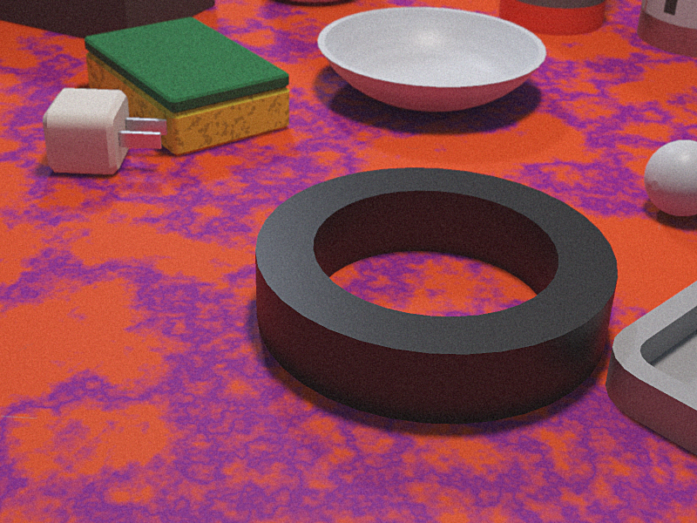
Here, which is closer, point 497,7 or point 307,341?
point 307,341

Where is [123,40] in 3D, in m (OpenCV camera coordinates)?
(-0.101, -0.099, 0.475)

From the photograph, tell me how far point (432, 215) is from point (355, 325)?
0.086m

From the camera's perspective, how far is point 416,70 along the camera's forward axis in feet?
1.681

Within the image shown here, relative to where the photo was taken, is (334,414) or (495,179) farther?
(495,179)

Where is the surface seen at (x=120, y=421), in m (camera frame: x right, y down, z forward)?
(-0.063, 0.044, 0.292)

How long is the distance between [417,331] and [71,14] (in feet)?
1.092

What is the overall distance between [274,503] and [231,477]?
0.048 ft

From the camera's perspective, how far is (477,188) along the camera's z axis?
0.364m

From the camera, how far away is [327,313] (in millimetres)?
297

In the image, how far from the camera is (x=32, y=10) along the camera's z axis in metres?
0.553

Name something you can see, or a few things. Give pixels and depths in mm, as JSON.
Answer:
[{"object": "bowl", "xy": [430, 56], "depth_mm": 525}]

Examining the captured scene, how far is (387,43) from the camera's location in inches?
20.65

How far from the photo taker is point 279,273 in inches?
12.37

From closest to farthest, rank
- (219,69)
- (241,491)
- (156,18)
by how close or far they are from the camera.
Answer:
1. (241,491)
2. (219,69)
3. (156,18)

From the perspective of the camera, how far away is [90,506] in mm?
264

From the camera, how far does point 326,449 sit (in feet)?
0.934

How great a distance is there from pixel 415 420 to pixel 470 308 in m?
0.061
